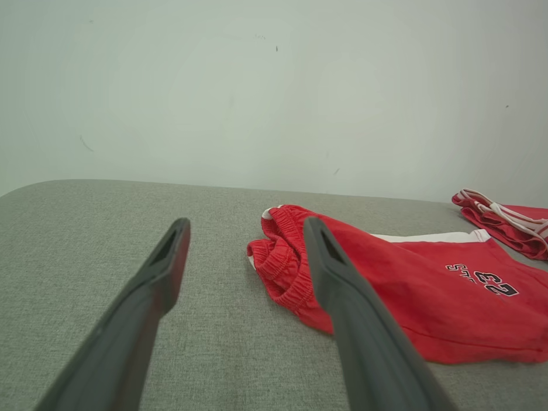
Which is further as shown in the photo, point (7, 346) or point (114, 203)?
point (114, 203)

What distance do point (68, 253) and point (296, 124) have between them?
1.560 ft

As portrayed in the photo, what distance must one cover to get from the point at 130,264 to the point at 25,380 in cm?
11.5

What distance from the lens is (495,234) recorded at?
0.43m

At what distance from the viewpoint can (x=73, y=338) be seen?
0.621 feet

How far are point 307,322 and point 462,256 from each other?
8.68 inches

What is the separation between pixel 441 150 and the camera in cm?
68.3

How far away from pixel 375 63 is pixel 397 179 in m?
0.27

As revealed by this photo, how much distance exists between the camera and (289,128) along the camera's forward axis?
1.975 ft

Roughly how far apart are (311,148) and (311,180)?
75 millimetres

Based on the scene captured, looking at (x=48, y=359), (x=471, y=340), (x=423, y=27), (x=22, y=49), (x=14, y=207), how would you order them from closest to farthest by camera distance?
1. (x=48, y=359)
2. (x=471, y=340)
3. (x=14, y=207)
4. (x=22, y=49)
5. (x=423, y=27)

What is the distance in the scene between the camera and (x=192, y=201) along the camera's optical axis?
0.39 meters

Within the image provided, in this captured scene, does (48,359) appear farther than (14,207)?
No

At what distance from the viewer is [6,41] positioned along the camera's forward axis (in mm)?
445

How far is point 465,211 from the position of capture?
1.596 ft

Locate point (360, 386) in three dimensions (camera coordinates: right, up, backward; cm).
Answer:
(1.9, -3.9, -6.4)

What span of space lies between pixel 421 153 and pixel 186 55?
1.811 feet

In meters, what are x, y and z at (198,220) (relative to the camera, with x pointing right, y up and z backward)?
(-0.092, -0.019, -0.342)

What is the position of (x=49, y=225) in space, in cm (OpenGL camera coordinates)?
(-25.8, -2.4, -29.8)

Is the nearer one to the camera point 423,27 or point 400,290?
point 400,290

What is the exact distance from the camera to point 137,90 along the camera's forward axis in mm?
520

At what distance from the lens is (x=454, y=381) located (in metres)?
0.22

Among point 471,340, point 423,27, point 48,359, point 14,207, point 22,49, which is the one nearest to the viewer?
point 48,359
